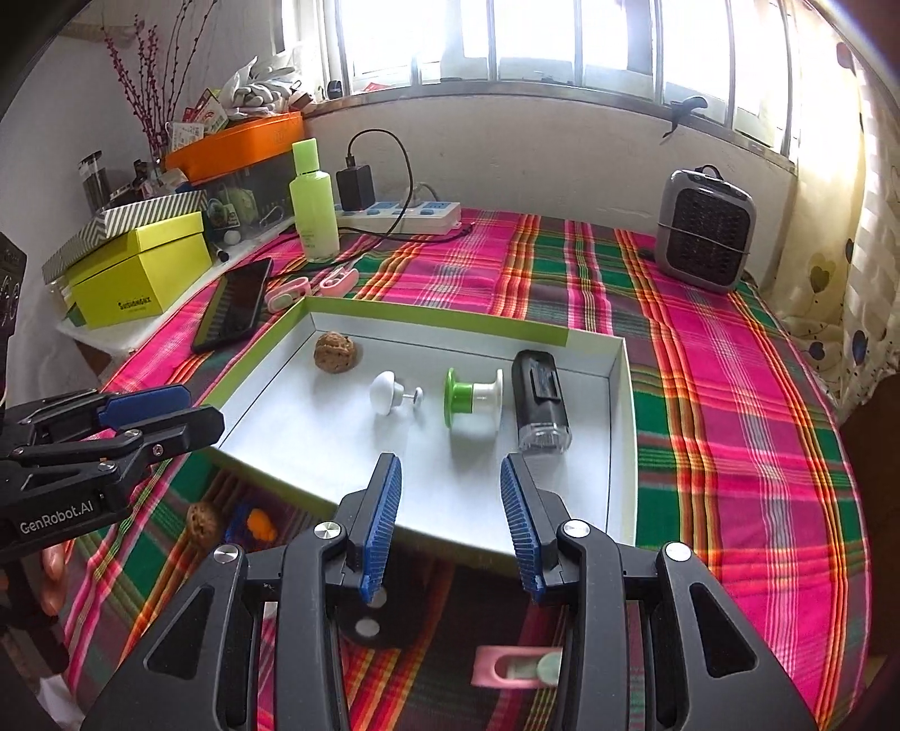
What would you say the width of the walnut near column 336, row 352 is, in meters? 0.030
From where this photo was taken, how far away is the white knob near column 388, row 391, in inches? 7.7
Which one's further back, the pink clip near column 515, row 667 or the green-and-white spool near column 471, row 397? green-and-white spool
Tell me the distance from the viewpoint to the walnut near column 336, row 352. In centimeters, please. 22.5
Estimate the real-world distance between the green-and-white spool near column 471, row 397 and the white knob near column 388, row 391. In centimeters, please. 4.7
